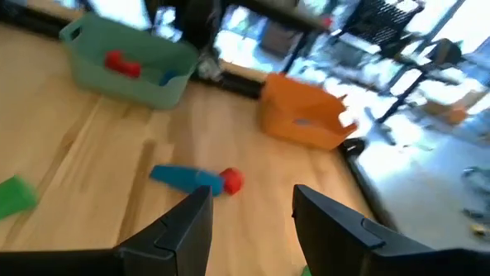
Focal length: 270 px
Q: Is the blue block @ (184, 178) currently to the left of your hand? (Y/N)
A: Y
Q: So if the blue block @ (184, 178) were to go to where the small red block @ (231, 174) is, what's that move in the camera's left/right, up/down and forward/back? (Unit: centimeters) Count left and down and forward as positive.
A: (-6.3, -0.2, +3.3)
